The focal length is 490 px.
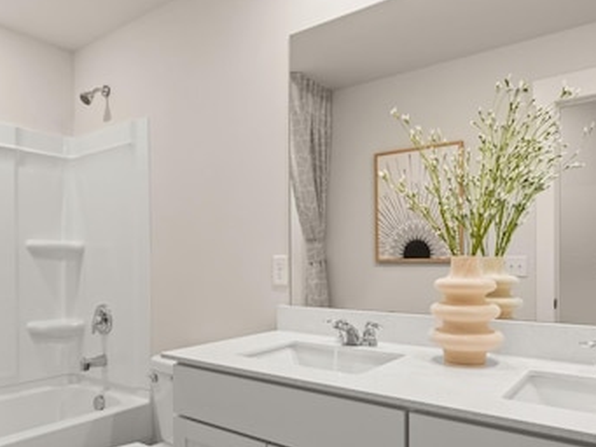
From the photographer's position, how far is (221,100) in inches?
87.0

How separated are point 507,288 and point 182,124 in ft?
5.34

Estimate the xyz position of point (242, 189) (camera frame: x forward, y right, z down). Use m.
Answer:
(2.12, -0.24, -0.14)

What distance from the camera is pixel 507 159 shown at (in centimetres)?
138

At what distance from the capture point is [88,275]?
2.76 metres

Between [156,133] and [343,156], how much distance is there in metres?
1.11

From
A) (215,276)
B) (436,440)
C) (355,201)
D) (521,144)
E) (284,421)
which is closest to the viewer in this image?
(436,440)

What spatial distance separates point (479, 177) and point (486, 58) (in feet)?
1.24

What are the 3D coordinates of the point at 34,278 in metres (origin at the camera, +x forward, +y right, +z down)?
(2.69, -1.45, 0.31)

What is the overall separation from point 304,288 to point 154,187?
1.03 meters

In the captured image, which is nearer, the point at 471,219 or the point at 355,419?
the point at 355,419

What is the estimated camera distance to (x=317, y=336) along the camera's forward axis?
1.79 meters

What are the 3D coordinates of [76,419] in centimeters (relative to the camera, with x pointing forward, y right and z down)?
(211, -98, 87)

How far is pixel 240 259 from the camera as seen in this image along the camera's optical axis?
2100 mm

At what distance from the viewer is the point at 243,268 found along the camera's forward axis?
6.84 feet

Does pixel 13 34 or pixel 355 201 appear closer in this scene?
pixel 355 201

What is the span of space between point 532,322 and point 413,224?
0.47 m

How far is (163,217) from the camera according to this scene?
2410 millimetres

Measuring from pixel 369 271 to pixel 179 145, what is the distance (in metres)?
1.17

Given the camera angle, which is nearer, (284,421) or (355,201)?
(284,421)

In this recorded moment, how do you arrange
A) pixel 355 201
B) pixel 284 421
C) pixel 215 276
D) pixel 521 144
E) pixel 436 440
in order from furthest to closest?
pixel 215 276 > pixel 355 201 > pixel 521 144 > pixel 284 421 > pixel 436 440

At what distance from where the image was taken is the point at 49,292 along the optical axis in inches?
108

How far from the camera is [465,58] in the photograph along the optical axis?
155 centimetres
